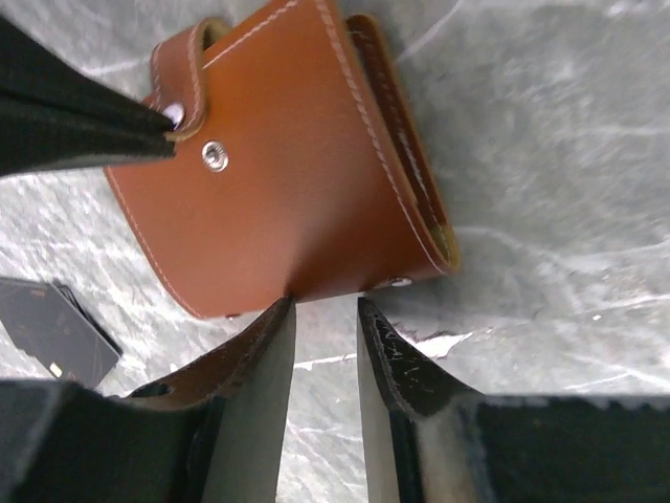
Looking through the camera, the spot at (x=408, y=461) is about 5.1 cm away.
Of the spot at (x=288, y=422) and the spot at (x=506, y=275), the one farther from the camera is the spot at (x=288, y=422).
When the spot at (x=540, y=166) and the spot at (x=155, y=331) are compared by distance to the camera, the closer is the spot at (x=540, y=166).
From where the picture was taken, the spot at (x=523, y=264) is about 12.2 cm away.
